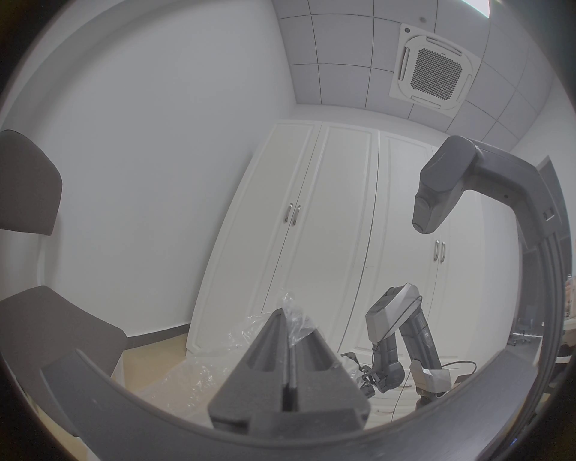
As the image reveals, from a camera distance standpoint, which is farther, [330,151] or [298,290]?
[330,151]

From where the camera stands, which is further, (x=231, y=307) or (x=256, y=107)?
(x=256, y=107)

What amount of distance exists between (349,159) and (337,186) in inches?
8.12

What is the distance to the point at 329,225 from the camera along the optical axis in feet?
2.442

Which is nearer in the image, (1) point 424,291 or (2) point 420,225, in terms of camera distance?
(2) point 420,225

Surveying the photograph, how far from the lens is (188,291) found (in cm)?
94.9

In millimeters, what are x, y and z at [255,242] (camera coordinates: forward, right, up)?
(802, -167, -61)

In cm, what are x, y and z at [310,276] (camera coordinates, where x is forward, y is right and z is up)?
(70.0, 10.4, -21.0)

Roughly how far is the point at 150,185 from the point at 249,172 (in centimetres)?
57.4

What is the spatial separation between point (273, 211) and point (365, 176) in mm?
544

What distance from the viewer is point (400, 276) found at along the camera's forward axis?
23.73 inches

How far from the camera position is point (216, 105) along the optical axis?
756 millimetres

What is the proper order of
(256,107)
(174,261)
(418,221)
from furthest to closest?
1. (256,107)
2. (174,261)
3. (418,221)

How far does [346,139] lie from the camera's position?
0.866m

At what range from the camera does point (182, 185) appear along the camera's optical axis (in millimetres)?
746

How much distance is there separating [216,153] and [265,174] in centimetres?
37.7

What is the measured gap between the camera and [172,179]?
0.672 m

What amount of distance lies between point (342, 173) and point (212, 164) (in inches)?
31.98

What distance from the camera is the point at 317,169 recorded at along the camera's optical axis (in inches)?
33.32

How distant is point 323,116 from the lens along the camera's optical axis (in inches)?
63.52

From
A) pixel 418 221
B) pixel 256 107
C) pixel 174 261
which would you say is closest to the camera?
pixel 418 221

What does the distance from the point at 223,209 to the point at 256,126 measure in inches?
31.37

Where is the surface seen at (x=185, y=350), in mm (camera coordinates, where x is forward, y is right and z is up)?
(759, -688, -800)
